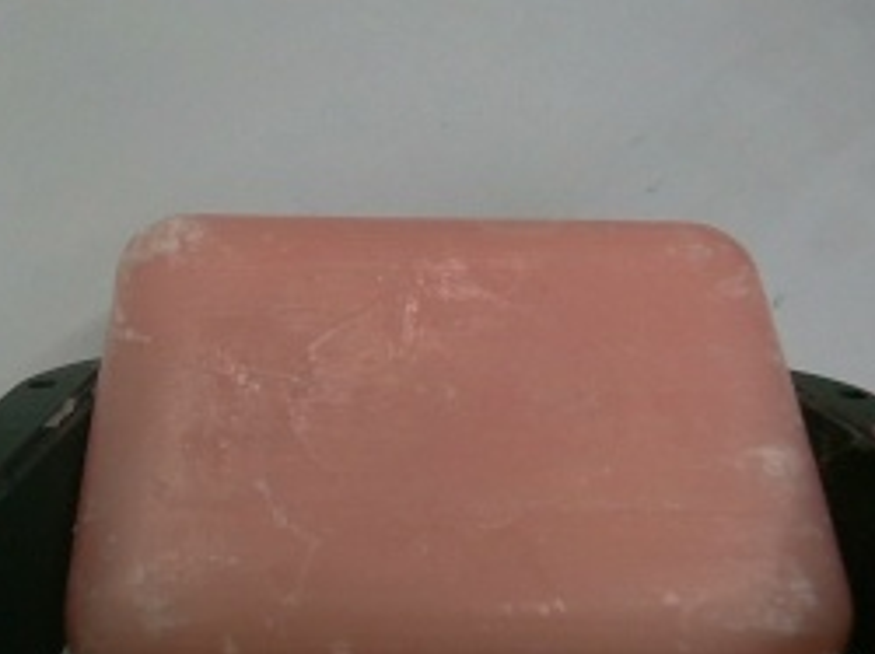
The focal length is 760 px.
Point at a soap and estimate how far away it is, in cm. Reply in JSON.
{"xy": [453, 484], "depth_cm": 7.1}
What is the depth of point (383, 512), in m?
0.069
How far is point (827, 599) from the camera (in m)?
0.068
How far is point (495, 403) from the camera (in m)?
0.074
